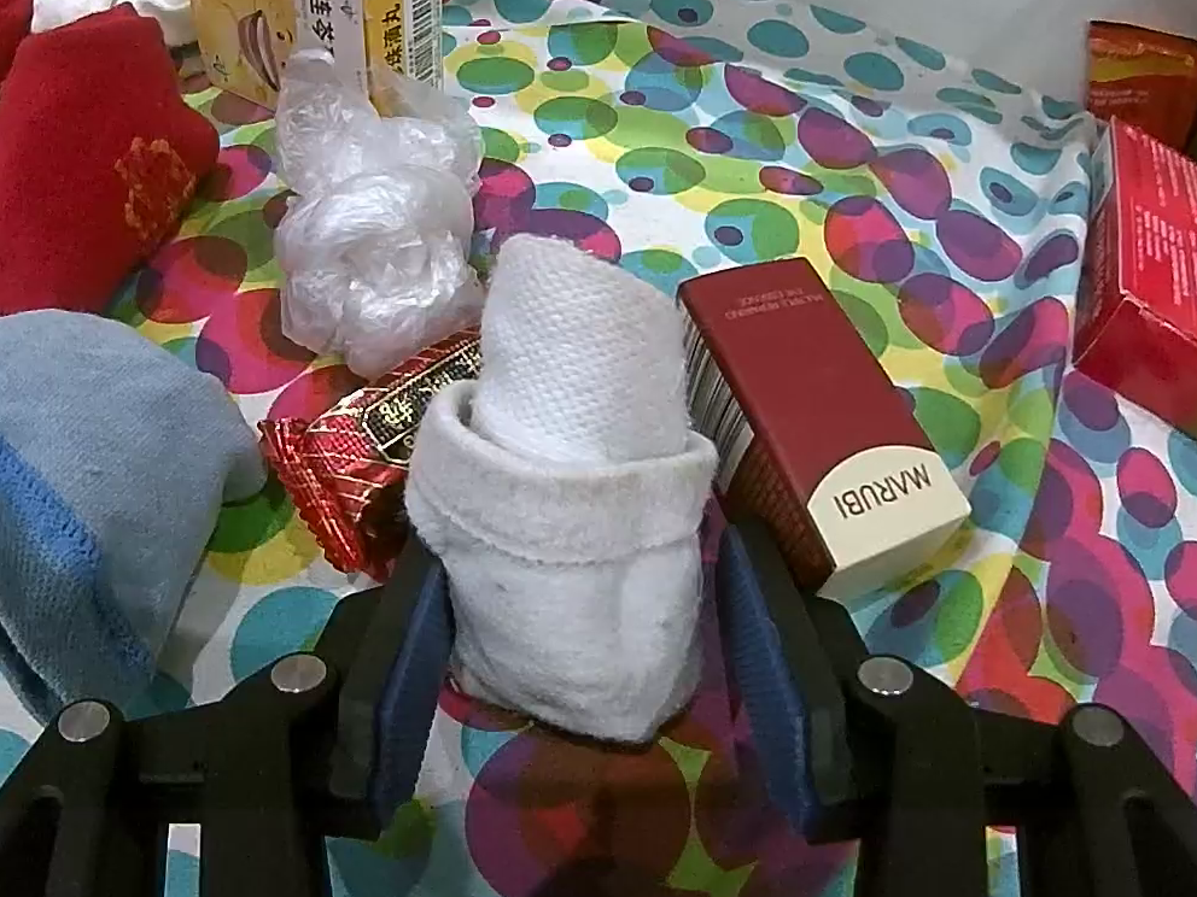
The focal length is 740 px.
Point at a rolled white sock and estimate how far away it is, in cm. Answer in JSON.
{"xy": [566, 480], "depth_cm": 9.0}
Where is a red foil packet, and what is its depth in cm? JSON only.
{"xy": [367, 450], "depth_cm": 11.8}
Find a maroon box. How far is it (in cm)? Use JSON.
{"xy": [819, 420], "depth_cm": 11.7}
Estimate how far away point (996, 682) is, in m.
0.12
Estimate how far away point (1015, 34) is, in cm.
26.2
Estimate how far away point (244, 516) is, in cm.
12.6
